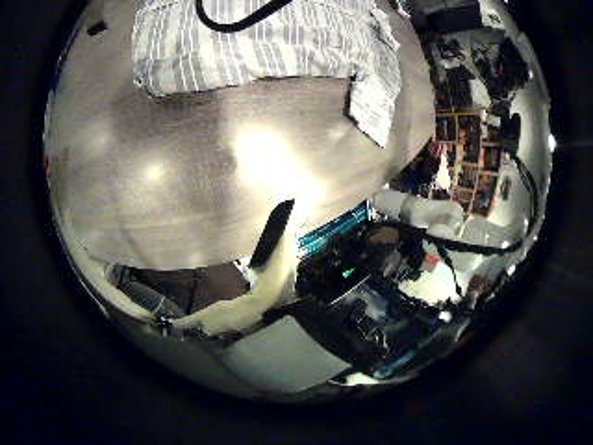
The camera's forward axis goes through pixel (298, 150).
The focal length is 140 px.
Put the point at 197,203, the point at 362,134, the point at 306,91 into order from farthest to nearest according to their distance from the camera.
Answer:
the point at 362,134
the point at 306,91
the point at 197,203

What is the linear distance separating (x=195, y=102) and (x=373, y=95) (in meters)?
0.352

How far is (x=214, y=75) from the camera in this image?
0.150 meters

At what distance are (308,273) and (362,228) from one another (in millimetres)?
257

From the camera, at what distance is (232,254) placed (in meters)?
0.197

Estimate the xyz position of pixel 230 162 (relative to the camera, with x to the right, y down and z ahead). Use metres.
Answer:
(-0.100, 0.018, 0.193)

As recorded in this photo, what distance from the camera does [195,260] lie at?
16.7 centimetres

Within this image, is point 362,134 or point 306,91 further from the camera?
point 362,134

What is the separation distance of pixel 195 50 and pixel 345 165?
32.9 centimetres

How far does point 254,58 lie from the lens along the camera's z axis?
0.564ft

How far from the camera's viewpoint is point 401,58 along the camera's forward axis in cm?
38.6

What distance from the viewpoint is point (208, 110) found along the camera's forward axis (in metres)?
0.174

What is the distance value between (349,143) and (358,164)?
0.187ft

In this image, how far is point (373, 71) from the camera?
0.969 feet

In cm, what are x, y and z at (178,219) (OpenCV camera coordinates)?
(-18.7, 10.8, 15.9)

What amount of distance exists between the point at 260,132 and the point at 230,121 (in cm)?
4.7

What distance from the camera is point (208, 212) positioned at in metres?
0.181

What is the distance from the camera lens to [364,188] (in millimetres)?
320

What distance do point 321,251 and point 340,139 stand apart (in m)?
0.371

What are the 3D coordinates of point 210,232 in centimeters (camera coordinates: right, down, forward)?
(-14.3, 13.4, 18.1)

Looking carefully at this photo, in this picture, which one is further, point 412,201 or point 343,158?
point 412,201

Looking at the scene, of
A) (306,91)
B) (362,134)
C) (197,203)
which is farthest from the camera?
(362,134)

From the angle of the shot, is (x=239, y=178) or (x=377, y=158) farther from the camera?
(x=377, y=158)
